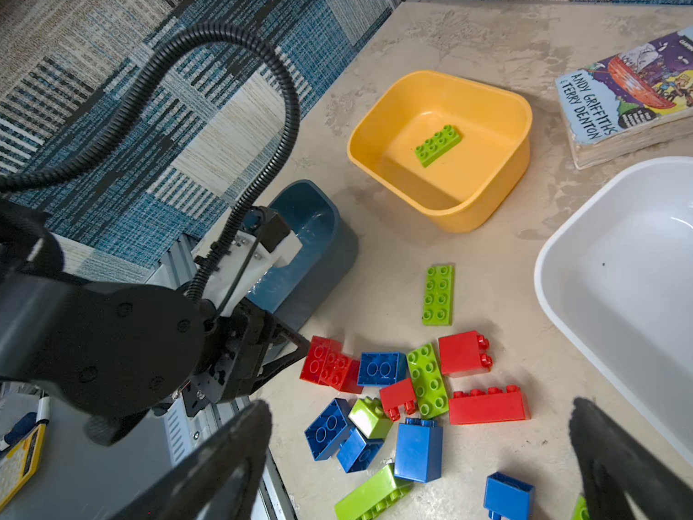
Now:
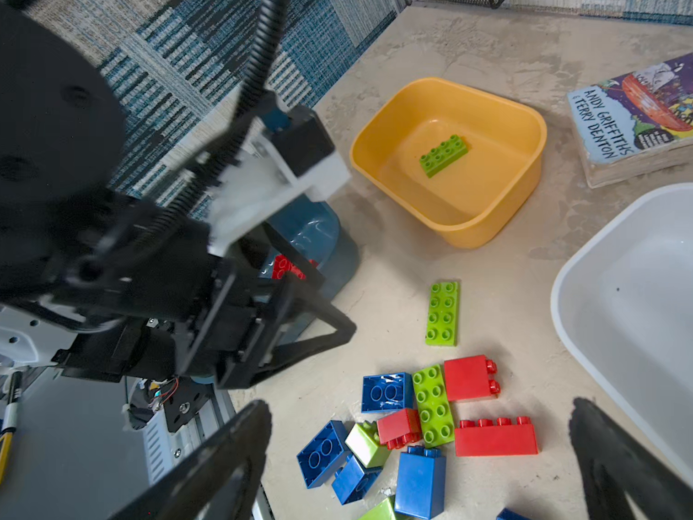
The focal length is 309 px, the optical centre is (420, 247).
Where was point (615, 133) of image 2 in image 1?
[600, 114]
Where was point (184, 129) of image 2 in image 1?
[191, 133]
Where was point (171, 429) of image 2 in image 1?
[189, 414]
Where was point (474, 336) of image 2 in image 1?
[467, 315]
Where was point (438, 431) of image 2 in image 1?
[433, 404]
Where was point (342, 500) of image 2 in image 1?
[347, 469]
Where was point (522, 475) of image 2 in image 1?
[513, 441]
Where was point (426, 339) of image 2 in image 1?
[423, 320]
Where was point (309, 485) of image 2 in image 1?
[317, 458]
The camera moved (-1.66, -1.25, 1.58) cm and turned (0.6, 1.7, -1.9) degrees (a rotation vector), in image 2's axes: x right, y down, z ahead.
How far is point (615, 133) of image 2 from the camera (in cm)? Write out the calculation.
In image 1: (600, 114)
Lens distortion: small, but non-square pixels can throw off triangulation
Depth by eye ≈ 32.7 cm
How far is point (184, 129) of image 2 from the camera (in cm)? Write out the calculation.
In image 1: (191, 133)
Lens distortion: small, but non-square pixels can throw off triangulation
Depth by eye ≈ 60.7 cm
